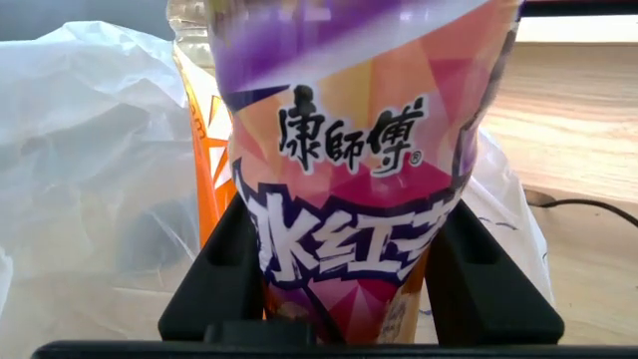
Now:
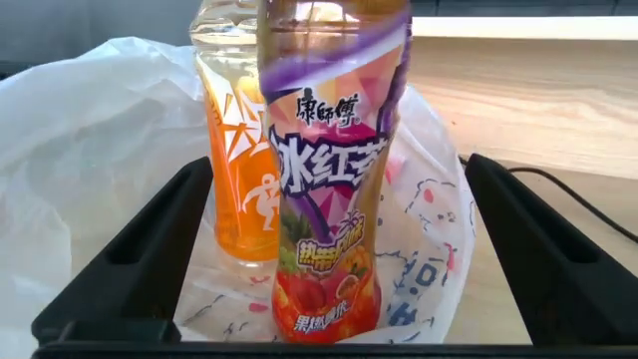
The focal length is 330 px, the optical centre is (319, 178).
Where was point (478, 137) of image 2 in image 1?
[519, 161]
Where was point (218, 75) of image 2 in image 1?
[201, 69]
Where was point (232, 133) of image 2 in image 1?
[220, 150]
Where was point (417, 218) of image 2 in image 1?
hidden
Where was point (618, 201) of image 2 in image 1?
out of view
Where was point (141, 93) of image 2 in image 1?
[114, 96]
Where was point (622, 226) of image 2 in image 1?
out of view
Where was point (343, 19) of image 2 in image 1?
out of view
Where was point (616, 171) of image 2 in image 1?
out of view
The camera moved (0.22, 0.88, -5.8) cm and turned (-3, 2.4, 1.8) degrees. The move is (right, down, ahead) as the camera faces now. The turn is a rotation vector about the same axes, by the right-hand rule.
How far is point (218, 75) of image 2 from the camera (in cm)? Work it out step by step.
Same point in image 1: (201, 69)
Lens distortion: small
With the camera's turn undone = (201, 69) rotated by (3, -2.4, -1.8) degrees = (179, 52)
Parallax in x = 179 - 218 = -39 px
Pixels from centre = 179 - 319 = -140 px
Depth = (focal length * move right - pixels from centre * move ahead) / parallax = (330 * 0.22 - (-140) * (-5.8)) / (-39) = (72.6 - 812) / (-39) = -739.4 / (-39) = 19.0 cm
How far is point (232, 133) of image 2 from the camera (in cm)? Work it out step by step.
Same point in image 1: (220, 150)
Lens distortion: small
With the camera's turn undone = (220, 150) rotated by (3, -2.4, -1.8) degrees = (203, 135)
Parallax in x = 203 - 232 = -29 px
Pixels from centre = 203 - 319 = -116 px
Depth = (focal length * move right - pixels from centre * move ahead) / parallax = (330 * 0.22 - (-116) * (-5.8)) / (-29) = (72.6 - 672.8) / (-29) = -600.2 / (-29) = 20.7 cm
